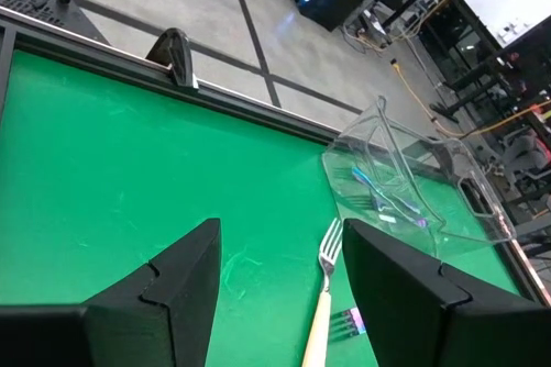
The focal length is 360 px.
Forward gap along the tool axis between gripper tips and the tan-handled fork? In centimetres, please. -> 23.9 centimeters
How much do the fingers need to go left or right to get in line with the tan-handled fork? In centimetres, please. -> 7.6 centimeters to the right
